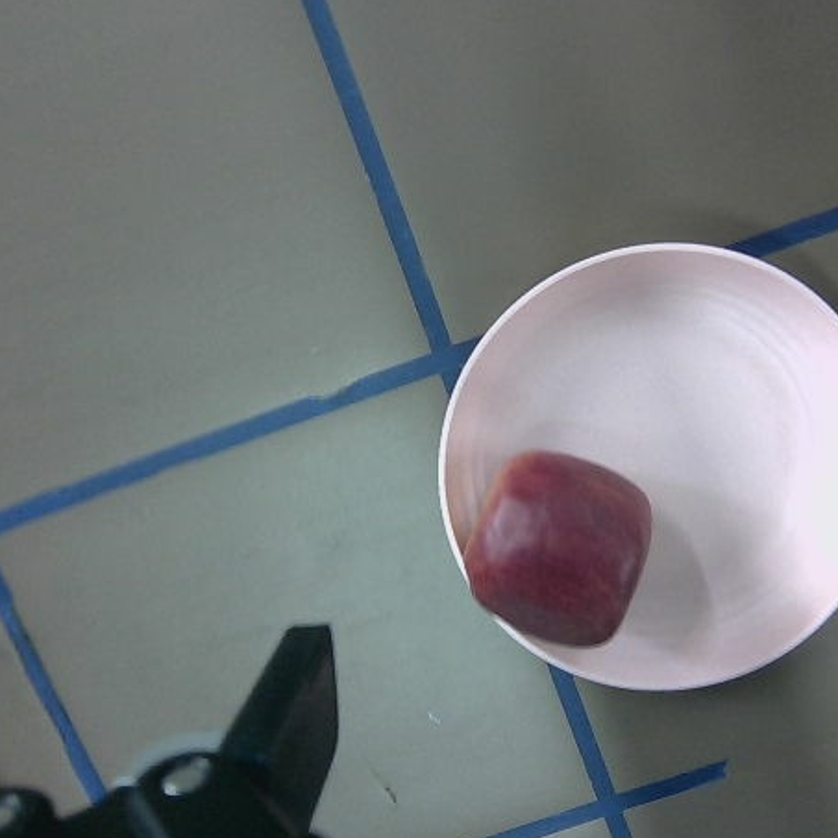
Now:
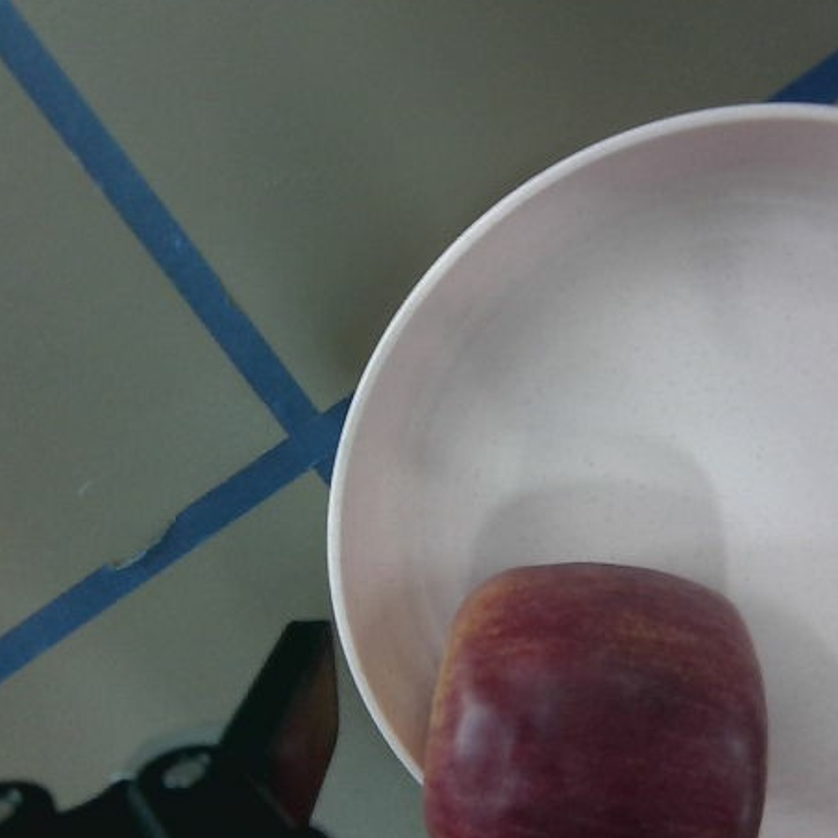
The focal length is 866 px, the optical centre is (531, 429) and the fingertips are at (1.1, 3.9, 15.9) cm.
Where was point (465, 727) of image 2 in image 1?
[501, 509]
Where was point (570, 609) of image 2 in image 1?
[564, 468]
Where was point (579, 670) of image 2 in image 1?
[564, 493]
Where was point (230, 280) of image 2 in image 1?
[426, 261]
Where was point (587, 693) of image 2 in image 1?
[565, 504]
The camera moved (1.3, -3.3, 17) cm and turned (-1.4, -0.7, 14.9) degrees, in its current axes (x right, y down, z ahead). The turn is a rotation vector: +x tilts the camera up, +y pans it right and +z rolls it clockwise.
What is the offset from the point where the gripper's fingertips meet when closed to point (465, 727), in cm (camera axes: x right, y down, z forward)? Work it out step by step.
Match in image 1: (501, 509)
Lens distortion: small
With the camera's turn undone = (501, 509) rotated by (1.4, 0.7, -14.9) degrees = (530, 492)
Disparity in y = 492 - 727 = -235 px
Pixels from centre = 492 - 429 = 63 px
Depth = (focal length × move down - pixels from centre × move ahead) / disparity = (866 × (-3.3) - 63 × 17) / (-235) = (-2857.8 - 1071) / (-235) = -3928.8 / (-235) = 16.7 cm
Right of the camera = (x - centre x) × depth / focal length = (465 - 531) × 16.7 / 866 = -1.3 cm
Down from the camera = (y - centre y) × depth / focal length = (727 - 429) × 16.7 / 866 = 5.7 cm
Offset = (right, down, depth) - fingertips = (-1.3, 5.7, 16.7) - (1.1, 3.9, 15.9) = (-2.4, 1.8, 0.8) cm
Would the fingertips close on that exact spot? no
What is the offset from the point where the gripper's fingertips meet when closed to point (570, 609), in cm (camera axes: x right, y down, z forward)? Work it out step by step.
Match in image 1: (564, 468)
Lens distortion: small
With the camera's turn undone = (564, 468) rotated by (1.4, 0.7, -14.9) degrees = (581, 436)
Disparity in y = 436 - 609 = -173 px
Pixels from centre = 436 - 429 = 7 px
Depth = (focal length × move down - pixels from centre × move ahead) / disparity = (866 × (-3.3) - 7 × 17) / (-173) = (-2857.8 - 119) / (-173) = -2976.8 / (-173) = 17.2 cm
Right of the camera = (x - centre x) × depth / focal length = (570 - 531) × 17.2 / 866 = 0.8 cm
Down from the camera = (y - centre y) × depth / focal length = (609 - 429) × 17.2 / 866 = 3.6 cm
Offset = (right, down, depth) - fingertips = (0.8, 3.6, 17.2) - (1.1, 3.9, 15.9) = (-0.3, -0.3, 1.3) cm
Would the fingertips close on that exact spot? maybe
